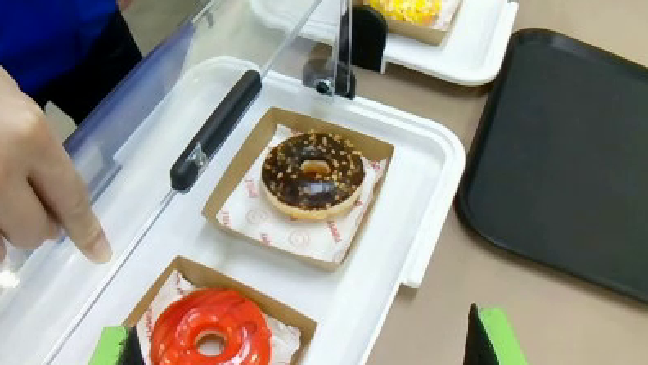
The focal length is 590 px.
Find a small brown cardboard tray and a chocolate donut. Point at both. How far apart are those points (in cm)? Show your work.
Small brown cardboard tray: pixel (202, 275), depth ~ 47.0 cm
Chocolate donut: pixel (315, 169), depth ~ 53.4 cm
Difference across the image ~ 12.8 cm
Depth difference = 53.4 - 47.0 = 6.4 cm
Straight-line distance = sqrt(difference across the image**2 + depth difference**2) = sqrt(12.8**2 + 6.4**2) = 14.3 cm
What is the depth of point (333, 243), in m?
0.51
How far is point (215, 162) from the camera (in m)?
0.58
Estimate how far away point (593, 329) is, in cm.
44.4
